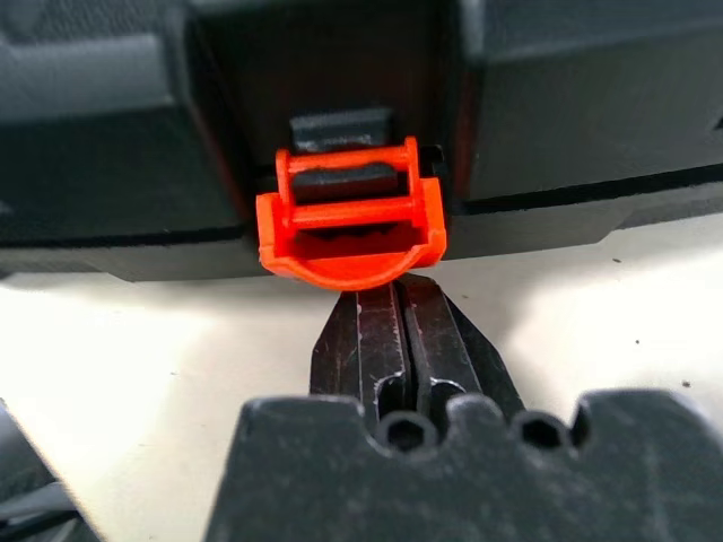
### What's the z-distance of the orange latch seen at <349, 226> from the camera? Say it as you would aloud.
seventy-two millimetres

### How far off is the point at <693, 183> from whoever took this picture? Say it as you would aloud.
seventy-two millimetres

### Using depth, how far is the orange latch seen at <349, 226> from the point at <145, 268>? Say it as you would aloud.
fifty-three millimetres

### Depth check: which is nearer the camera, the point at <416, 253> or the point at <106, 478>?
the point at <416, 253>

